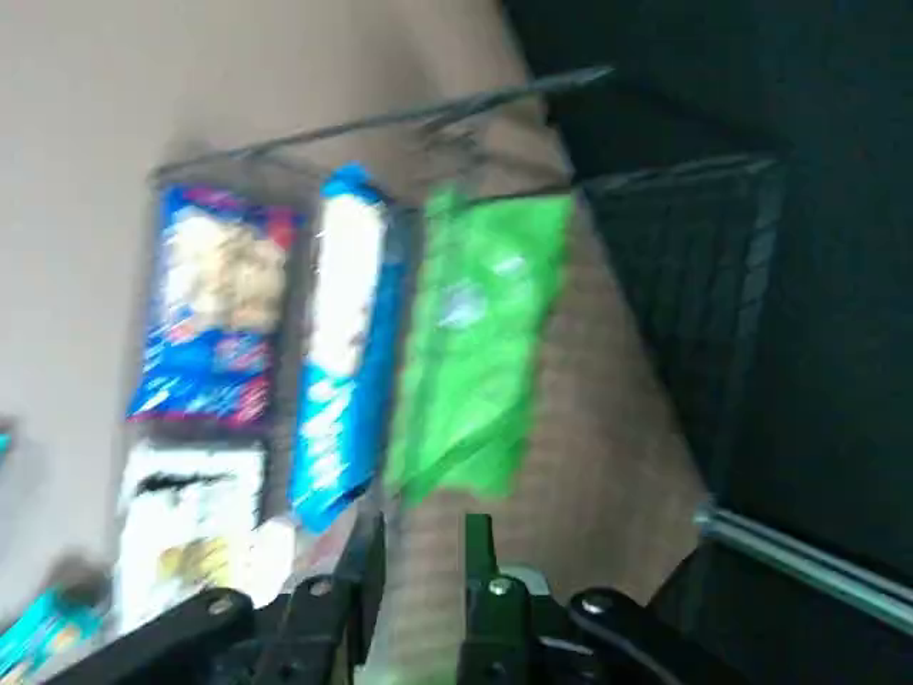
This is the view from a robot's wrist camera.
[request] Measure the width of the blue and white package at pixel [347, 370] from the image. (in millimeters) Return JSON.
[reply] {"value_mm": 61}
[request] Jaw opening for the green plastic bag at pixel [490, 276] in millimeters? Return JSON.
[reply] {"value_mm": 46}
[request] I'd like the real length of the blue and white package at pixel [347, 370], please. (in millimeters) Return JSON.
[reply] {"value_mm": 226}
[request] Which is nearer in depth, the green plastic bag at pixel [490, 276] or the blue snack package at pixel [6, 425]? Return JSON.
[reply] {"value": "green plastic bag"}
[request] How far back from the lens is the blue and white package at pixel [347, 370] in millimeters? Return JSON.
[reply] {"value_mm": 363}
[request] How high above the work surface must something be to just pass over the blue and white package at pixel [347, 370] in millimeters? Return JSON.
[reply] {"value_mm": 214}
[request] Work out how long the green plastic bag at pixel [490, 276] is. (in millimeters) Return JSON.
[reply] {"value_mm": 104}
